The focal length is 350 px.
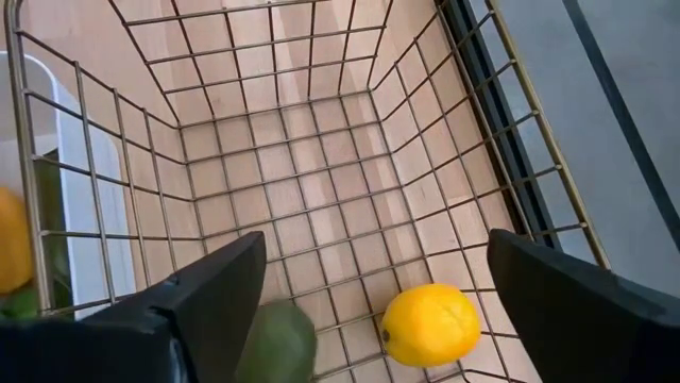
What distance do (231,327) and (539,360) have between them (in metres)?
0.08

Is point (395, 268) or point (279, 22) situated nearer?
point (395, 268)

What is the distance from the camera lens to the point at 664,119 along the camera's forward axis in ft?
4.49

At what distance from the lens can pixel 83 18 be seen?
26.9cm

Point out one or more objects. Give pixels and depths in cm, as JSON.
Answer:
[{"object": "yellow lemon", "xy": [431, 326], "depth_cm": 20.4}]

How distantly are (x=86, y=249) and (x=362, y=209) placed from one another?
0.17 m

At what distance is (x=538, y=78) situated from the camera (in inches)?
50.88

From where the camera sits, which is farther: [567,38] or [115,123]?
[567,38]

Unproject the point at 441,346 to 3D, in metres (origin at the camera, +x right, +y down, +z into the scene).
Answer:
(0.059, 0.090, 0.201)

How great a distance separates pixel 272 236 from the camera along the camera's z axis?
25.1 centimetres

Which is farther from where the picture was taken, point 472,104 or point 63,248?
point 472,104

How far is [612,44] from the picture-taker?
1.41 meters

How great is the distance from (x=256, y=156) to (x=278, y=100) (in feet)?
0.17

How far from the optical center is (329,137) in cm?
27.7

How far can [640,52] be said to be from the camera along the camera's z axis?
142.8 cm

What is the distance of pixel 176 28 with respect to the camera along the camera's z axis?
10.97 inches

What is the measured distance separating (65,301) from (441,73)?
31.9 centimetres

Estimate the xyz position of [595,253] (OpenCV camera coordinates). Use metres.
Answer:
(0.111, 0.026, 0.148)
